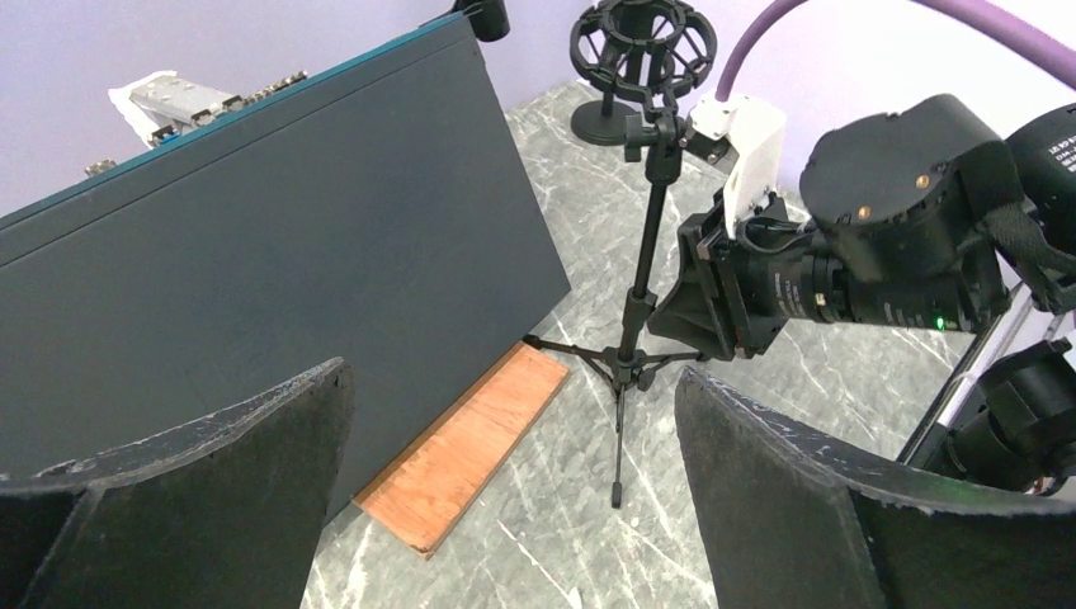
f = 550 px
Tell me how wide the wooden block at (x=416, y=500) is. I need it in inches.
2.9 inches.

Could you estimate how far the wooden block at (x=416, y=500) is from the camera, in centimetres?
46.8 centimetres.

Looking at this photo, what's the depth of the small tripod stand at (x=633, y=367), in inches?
19.1 inches.

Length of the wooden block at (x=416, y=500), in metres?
0.215 metres.

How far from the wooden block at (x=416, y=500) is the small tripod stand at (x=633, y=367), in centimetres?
22.0 centimetres.

